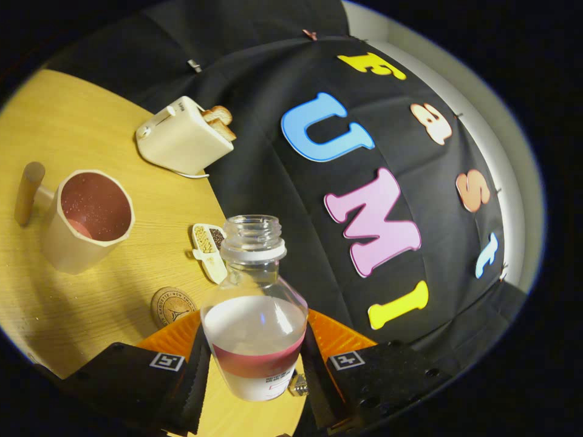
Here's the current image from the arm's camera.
> Roughly how far is the cream toaster at (181, 137) from the surface at (277, 198) in the actual scene? Answer in a sentence.
In the real scene, the cream toaster at (181, 137) and the surface at (277, 198) are separated by 418 mm, point to point.
> Using depth, how far is the bottle at (254, 309) from the small dish at (209, 249)? Reply in plain English.
Straight-line distance, the bottle at (254, 309) to the small dish at (209, 249): 340 mm.
> Does the cream toaster at (181, 137) or the round coaster at (172, 306) sit farther from the camera? Answer in a sentence.
Comparing how far the cream toaster at (181, 137) and the round coaster at (172, 306) are from the camera, the farther is the cream toaster.
